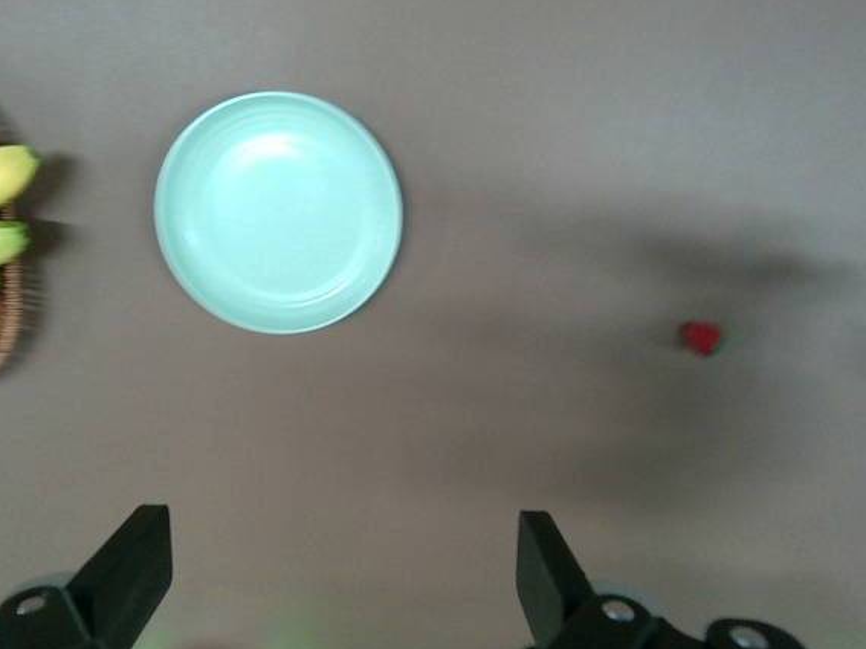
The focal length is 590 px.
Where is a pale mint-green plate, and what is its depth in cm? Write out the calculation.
Pixel: (277, 213)
Edges: (155, 212), (402, 212)
Span in pixels = 402 - 155 = 247 px
Real span ≈ 20.3 cm
Distance = focal length × real span / span in pixels = 590 × 20.3 / 247 = 48.5 cm
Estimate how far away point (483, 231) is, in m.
0.528
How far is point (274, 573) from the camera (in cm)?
63.7
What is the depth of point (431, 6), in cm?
46.7
